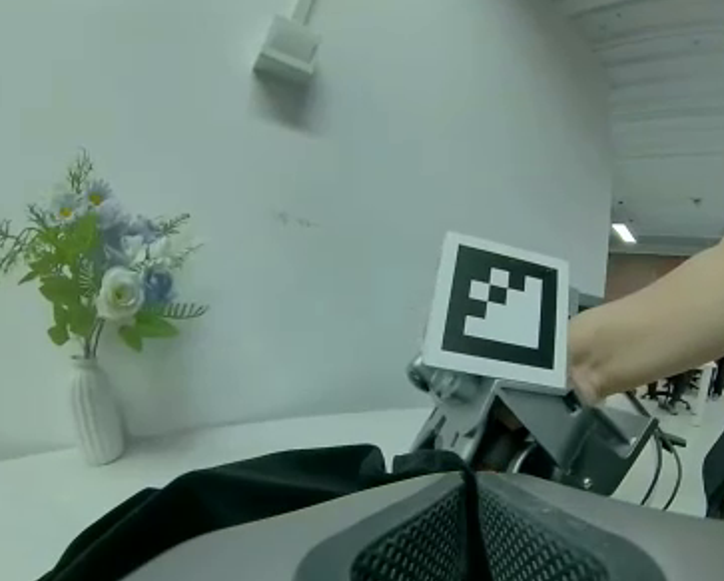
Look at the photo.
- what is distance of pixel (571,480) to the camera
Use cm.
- 11.3 centimetres
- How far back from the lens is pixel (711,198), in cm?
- 196.1 centimetres
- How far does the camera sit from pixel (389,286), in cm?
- 62.7 centimetres
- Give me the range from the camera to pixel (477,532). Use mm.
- 81 millimetres
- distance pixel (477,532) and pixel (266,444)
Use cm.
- 40.3 centimetres
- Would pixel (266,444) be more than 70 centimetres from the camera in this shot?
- no
